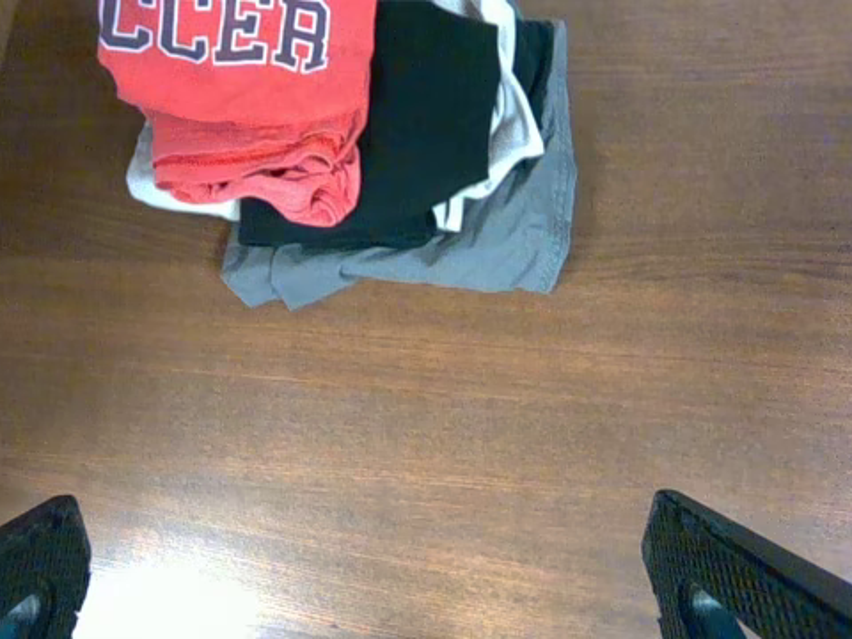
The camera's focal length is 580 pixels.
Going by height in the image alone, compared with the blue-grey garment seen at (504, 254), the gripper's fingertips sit lower.
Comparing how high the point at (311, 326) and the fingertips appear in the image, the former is higher.
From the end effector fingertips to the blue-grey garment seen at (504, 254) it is 14.4 in.
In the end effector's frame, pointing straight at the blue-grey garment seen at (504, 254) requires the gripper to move down.
